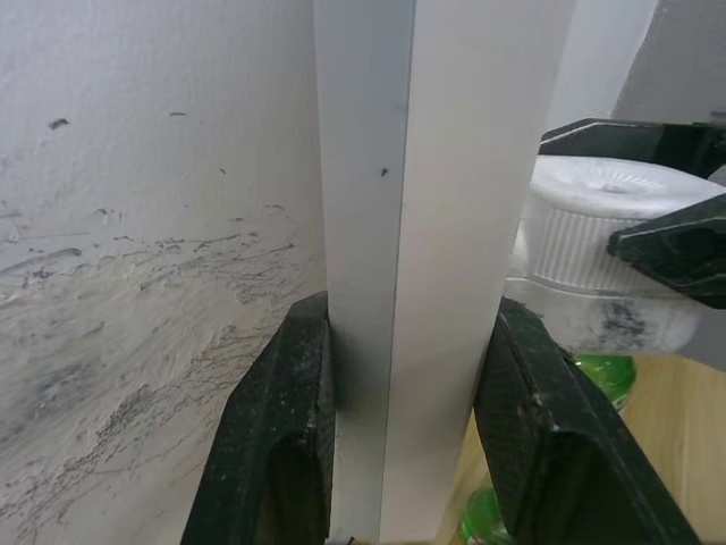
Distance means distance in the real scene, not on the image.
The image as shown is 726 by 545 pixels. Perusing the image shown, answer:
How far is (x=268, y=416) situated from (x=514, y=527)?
4.2 cm

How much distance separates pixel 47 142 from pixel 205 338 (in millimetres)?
120

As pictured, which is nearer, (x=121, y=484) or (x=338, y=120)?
(x=338, y=120)

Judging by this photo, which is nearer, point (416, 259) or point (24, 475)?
point (416, 259)

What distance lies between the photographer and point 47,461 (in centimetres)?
17.7

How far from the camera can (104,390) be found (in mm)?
187

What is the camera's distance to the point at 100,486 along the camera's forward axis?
0.210 metres

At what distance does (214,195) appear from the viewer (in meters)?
0.192

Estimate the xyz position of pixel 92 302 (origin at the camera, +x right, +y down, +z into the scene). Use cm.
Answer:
(-9.9, 1.3, 16.5)

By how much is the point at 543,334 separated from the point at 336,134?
0.150 feet

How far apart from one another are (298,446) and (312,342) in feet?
0.054

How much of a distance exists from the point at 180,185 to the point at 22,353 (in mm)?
80

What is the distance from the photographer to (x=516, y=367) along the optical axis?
6.6 cm

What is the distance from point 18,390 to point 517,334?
0.561 feet

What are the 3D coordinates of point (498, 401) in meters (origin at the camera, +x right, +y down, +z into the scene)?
(0.022, 0.021, 0.071)

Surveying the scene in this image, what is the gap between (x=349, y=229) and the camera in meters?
0.065

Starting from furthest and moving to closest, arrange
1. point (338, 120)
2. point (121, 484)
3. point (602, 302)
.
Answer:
point (121, 484), point (602, 302), point (338, 120)

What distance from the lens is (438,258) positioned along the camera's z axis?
65mm

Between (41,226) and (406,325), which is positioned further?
(41,226)

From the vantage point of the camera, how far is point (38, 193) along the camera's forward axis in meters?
0.135

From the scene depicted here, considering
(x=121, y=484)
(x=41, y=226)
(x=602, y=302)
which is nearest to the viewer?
(x=602, y=302)

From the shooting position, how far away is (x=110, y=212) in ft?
0.516

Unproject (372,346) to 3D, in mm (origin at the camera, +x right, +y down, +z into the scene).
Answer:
(2, 13, 74)
